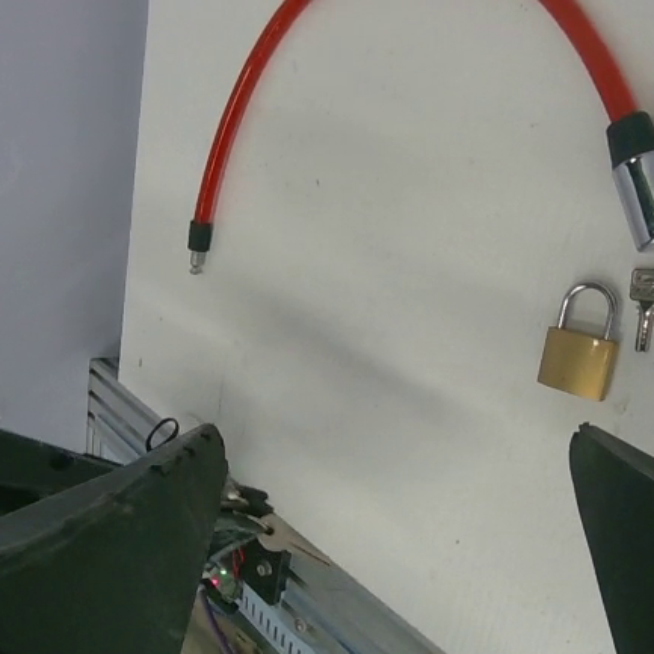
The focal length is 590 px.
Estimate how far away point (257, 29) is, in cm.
46.2
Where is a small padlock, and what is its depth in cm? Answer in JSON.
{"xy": [577, 363], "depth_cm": 29.7}
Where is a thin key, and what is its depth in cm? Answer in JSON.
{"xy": [648, 283], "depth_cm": 28.0}
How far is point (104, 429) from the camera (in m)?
0.718
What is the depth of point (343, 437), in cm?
43.4
